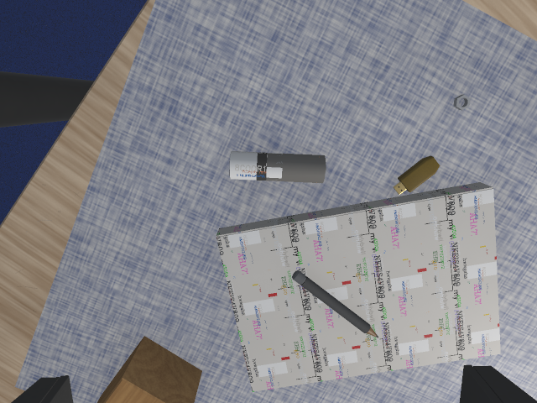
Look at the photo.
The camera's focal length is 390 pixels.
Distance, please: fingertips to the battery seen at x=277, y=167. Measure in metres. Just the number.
0.200
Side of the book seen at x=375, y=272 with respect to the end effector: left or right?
right
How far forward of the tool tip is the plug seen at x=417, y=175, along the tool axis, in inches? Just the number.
8.2
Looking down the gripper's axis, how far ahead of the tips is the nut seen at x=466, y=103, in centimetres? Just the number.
21.2
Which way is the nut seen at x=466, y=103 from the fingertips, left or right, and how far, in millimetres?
right by 149
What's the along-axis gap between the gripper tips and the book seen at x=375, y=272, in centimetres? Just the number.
20.0
